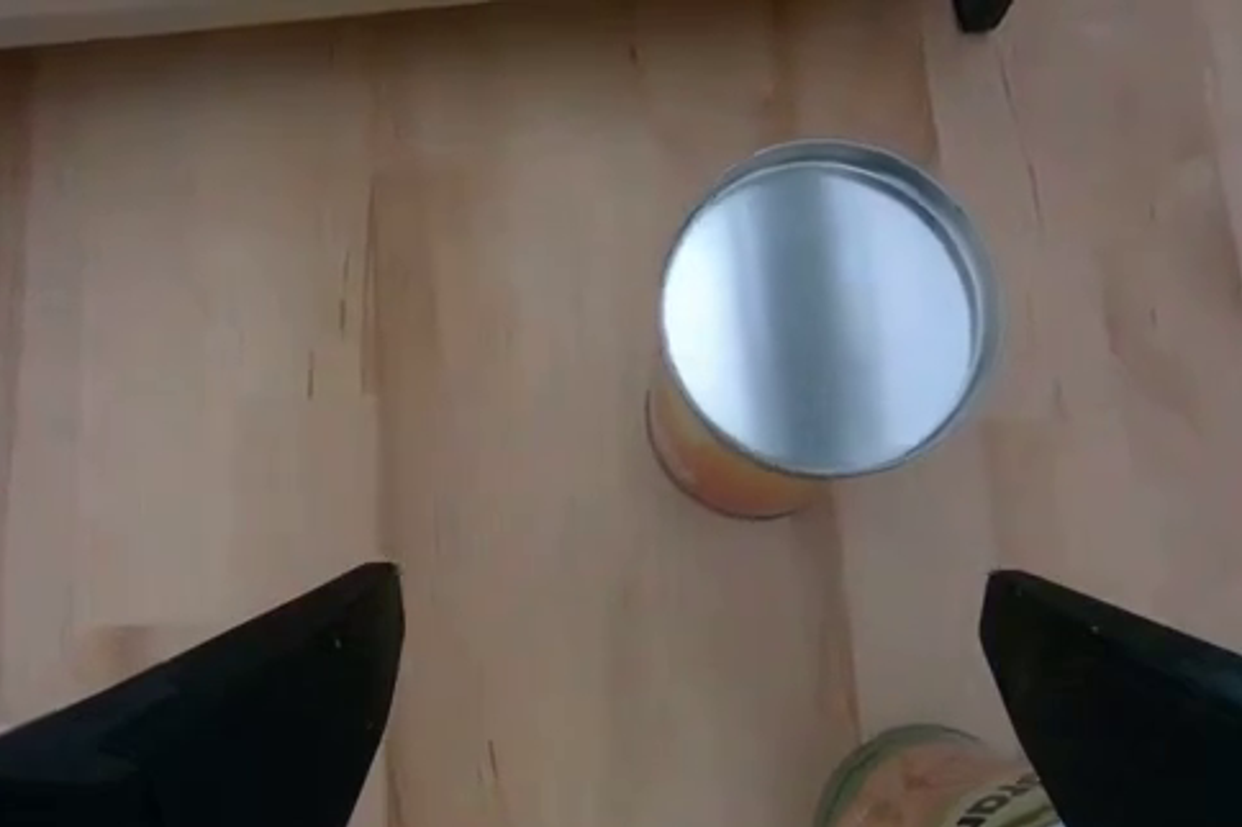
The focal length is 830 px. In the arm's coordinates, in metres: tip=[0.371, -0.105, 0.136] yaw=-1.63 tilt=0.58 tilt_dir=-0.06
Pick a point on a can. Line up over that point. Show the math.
Can: pixel (827, 291)
Going straight down, the gripper lands at: (674, 645)
Error right in the image: about 0.027 m
Error up in the image: about 0.066 m
Image right, in the arm's axes = (cos(yaw), sin(yaw)) = (cos(-1.63), sin(-1.63)) = (-0.059, -0.998)
Image up, in the arm's axes = (-sin(yaw), cos(yaw)) = (0.998, -0.059)
Move = error right * image right + error up * image up = 0.027 * (-0.059, -0.998) + 0.066 * (0.998, -0.059) = (0.064, -0.031) m
Goal = tip + move = (0.371, -0.105) + (0.064, -0.031) = (0.435, -0.136) m
Length of the move = sqrt(0.064^2 + (-0.031)^2) = 0.071 m
Already lined up (within 0.02 m)? 0.071 >= 0.02, so no
